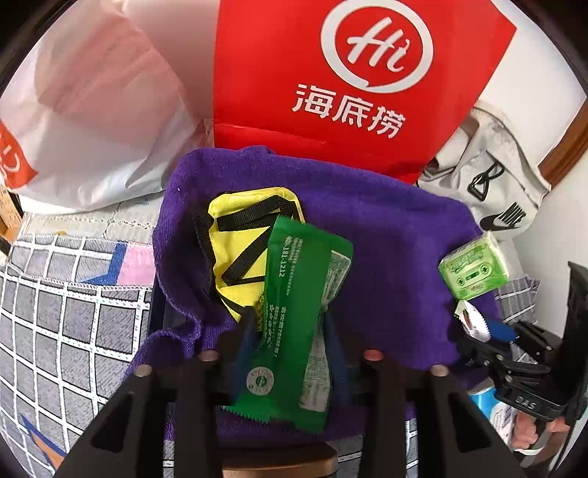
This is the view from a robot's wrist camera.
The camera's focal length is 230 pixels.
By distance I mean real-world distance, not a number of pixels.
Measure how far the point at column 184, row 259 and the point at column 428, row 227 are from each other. Approximately 25.5 cm
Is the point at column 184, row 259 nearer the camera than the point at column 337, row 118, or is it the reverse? The point at column 184, row 259
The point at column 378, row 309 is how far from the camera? Approximately 17.7 cm
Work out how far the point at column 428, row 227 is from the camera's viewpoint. Approximately 23.3 cm
